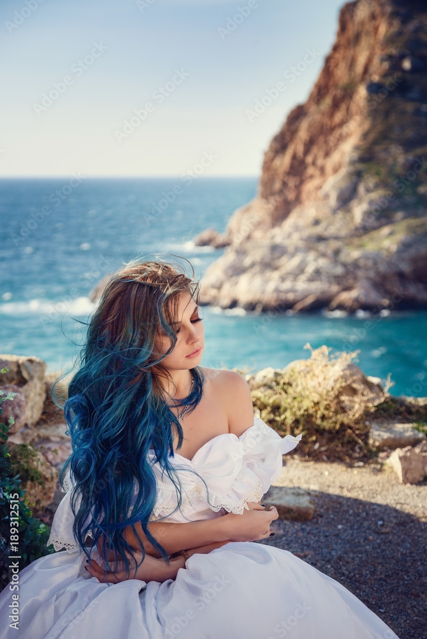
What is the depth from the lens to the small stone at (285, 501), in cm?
368.9
